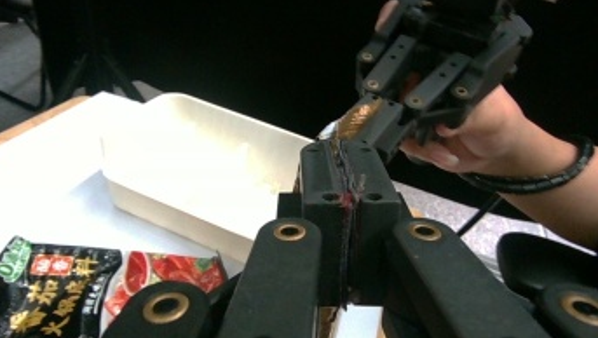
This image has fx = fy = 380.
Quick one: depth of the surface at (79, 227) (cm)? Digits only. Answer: 39.9
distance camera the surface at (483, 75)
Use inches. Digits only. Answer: 7.1
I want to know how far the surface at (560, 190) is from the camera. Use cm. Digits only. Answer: 31.8
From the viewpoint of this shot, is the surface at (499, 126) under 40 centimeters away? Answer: yes
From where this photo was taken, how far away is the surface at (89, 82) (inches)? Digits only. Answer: 56.9
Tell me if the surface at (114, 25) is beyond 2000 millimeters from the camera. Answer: no
